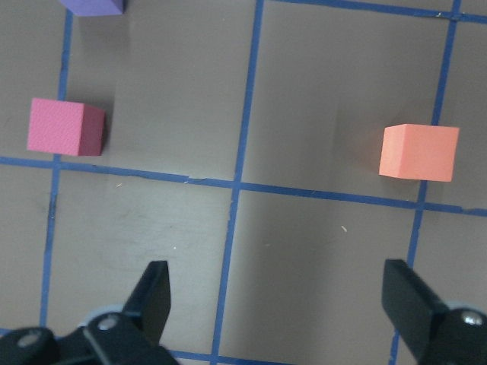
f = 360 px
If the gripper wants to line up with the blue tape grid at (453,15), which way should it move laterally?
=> Right
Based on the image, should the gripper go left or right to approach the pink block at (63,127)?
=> Left
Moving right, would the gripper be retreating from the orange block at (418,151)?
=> No
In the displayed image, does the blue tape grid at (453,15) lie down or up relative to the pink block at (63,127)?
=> Up
